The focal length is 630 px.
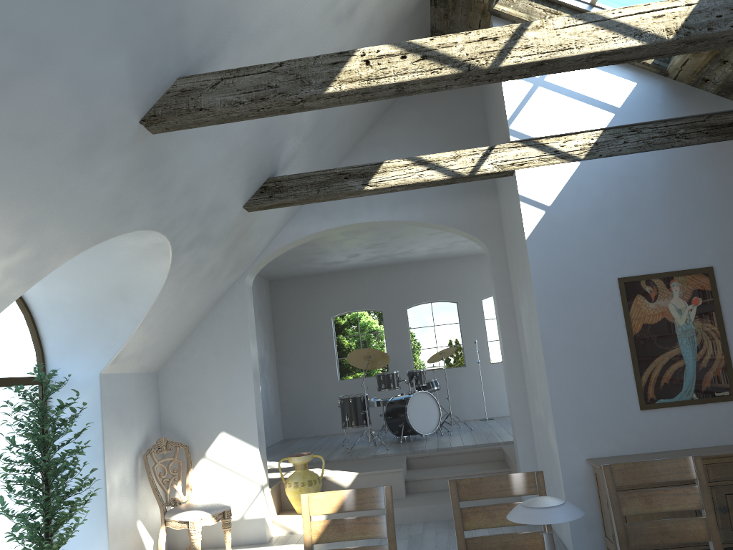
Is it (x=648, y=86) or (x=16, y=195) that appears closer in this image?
(x=16, y=195)

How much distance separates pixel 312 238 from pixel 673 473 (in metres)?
4.60

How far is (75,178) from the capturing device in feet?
11.4

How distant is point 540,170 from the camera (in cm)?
528

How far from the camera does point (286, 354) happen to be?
38.7 feet

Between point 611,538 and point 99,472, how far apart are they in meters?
4.15

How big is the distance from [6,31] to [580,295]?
4.24 m

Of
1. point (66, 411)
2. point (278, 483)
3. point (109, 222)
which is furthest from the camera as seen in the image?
point (278, 483)

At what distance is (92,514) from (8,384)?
51.4 inches

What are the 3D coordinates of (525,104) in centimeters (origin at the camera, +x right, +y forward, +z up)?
(135, 537, 144)

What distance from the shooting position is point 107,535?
17.5 ft

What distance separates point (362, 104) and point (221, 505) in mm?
4064

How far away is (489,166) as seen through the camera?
5347mm

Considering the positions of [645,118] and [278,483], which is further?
[278,483]

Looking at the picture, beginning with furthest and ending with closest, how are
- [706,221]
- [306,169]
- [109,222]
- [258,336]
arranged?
1. [258,336]
2. [306,169]
3. [706,221]
4. [109,222]

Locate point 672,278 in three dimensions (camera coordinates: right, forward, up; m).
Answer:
(2.44, 5.05, -0.03)

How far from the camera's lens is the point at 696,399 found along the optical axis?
4901mm

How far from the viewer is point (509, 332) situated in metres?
6.37

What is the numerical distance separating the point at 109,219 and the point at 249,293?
291 cm

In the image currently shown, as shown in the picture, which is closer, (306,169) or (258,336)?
(306,169)

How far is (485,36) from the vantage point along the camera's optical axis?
343 centimetres

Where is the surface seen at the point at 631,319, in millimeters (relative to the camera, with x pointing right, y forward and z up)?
(2105, 5039, -355)

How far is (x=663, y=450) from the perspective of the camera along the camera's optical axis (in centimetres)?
489
